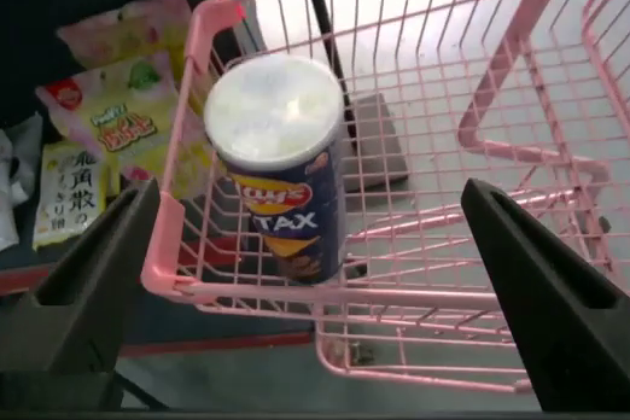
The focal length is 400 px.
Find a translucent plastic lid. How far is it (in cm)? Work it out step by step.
Position in the image: (275, 105)
Edges: (204, 112), (342, 112)
Span in pixels = 342 - 204 = 138 px
Physical span: about 6.7 cm
Distance = focal length * physical span / span in pixels = 400 * 6.7 / 138 = 19.4 cm
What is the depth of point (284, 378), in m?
0.90
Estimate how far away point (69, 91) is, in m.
0.46
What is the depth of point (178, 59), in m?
0.49
